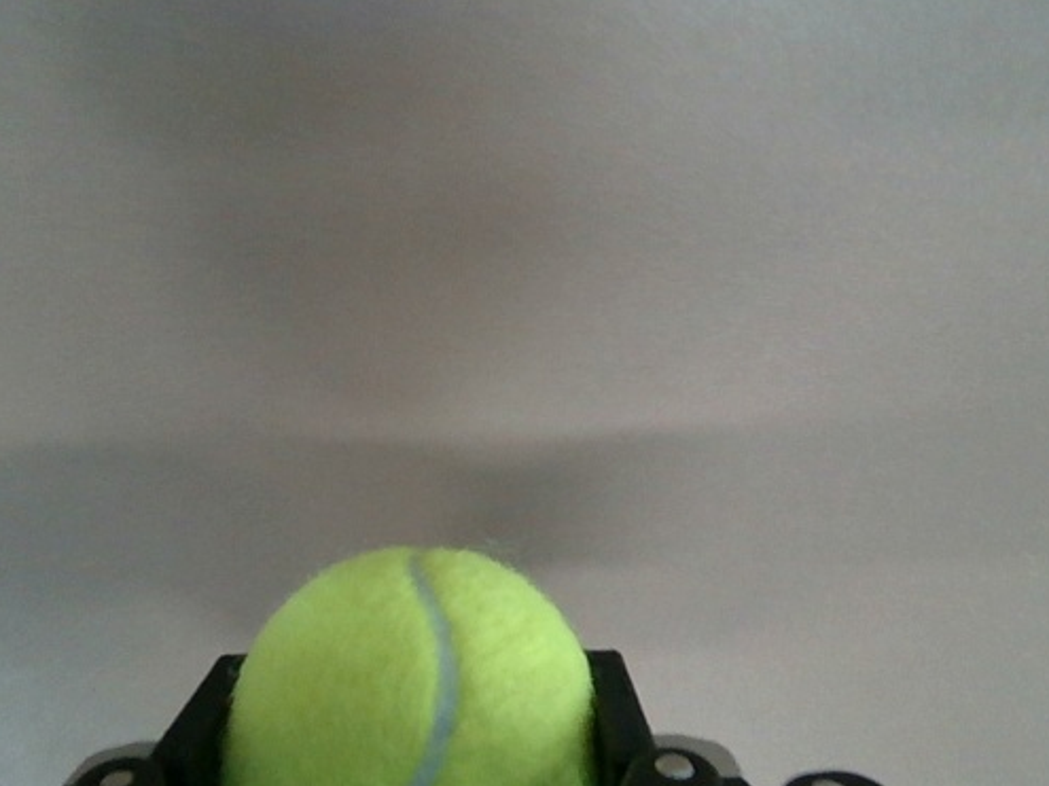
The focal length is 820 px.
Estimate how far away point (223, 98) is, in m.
0.149
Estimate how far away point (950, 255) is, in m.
0.161
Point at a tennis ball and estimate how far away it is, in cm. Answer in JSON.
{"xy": [410, 727], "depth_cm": 11.3}
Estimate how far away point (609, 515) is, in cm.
19.0
